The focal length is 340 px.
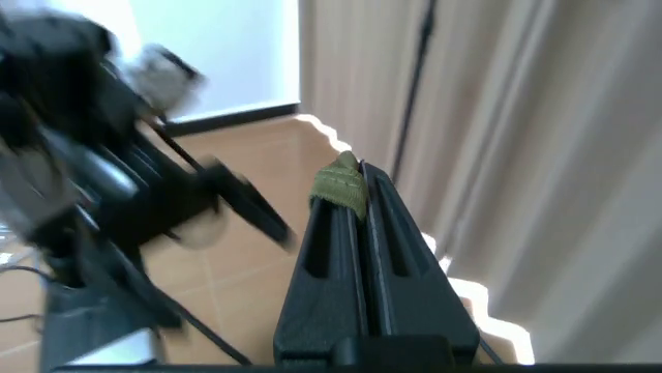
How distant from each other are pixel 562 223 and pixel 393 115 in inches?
25.19

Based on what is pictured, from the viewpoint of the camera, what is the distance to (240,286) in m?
1.166

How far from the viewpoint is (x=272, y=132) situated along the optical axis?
6.329 ft

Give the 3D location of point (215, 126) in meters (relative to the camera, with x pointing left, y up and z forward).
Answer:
(0.680, 0.359, 2.010)

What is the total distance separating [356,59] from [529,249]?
0.889 m

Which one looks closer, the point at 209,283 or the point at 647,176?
the point at 647,176

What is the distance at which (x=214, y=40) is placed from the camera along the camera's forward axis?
176.7cm

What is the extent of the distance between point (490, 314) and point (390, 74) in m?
0.854

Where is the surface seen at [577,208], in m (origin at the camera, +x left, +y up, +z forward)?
(-0.570, -0.050, 0.762)

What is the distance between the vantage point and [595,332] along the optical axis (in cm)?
83.8

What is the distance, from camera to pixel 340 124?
5.216 ft

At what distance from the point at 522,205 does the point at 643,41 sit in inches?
16.89

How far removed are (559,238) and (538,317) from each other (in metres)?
0.273

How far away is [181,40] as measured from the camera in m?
1.701

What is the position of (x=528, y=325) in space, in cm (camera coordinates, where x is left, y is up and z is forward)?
(-58.5, -40.8, 97.7)

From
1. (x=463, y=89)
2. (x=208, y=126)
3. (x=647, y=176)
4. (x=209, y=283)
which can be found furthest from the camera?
(x=208, y=126)

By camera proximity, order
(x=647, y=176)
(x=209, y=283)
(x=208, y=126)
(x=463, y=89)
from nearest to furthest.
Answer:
(x=647, y=176)
(x=463, y=89)
(x=209, y=283)
(x=208, y=126)

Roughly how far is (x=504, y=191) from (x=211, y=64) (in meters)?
1.600

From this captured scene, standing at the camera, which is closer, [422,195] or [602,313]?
[602,313]

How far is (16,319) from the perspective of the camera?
1.093 m

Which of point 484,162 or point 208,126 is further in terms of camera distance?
point 208,126

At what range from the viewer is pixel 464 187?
3.394ft

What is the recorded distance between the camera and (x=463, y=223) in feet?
3.613
